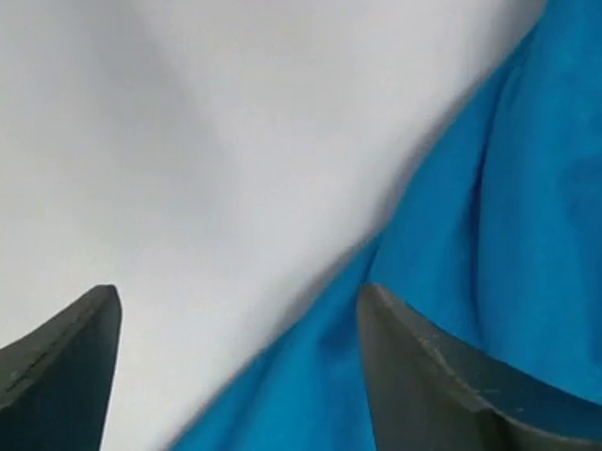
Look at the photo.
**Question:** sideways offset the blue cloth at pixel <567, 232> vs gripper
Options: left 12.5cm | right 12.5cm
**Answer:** right 12.5cm

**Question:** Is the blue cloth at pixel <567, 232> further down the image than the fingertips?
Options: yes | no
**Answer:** no

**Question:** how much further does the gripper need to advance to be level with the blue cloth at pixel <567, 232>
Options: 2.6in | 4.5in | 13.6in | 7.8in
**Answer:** 2.6in

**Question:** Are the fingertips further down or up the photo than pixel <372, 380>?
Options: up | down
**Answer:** up

